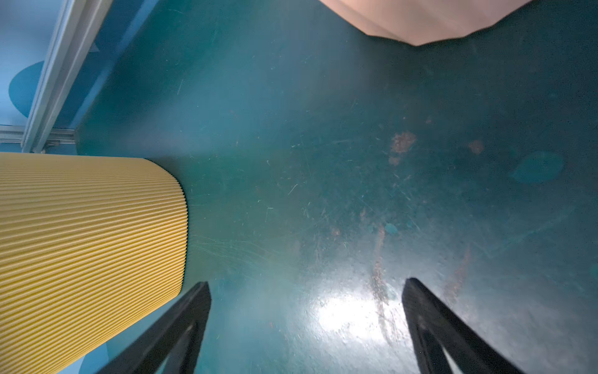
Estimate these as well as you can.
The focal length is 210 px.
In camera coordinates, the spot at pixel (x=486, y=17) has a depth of 10.4 centimetres.
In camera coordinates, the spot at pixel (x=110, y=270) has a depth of 23.2 centimetres.
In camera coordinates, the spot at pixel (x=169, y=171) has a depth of 32.9 centimetres.
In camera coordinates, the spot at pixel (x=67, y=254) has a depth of 20.0 centimetres.
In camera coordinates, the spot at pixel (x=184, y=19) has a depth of 28.5 centimetres.
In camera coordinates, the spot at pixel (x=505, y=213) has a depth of 12.3 centimetres.
